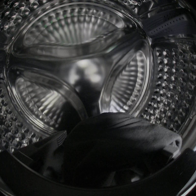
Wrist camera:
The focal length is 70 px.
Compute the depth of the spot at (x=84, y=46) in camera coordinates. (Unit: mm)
Approx. 113 mm

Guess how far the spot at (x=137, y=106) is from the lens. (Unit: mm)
Approx. 239 mm

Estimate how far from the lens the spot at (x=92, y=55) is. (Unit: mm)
Approx. 122 mm

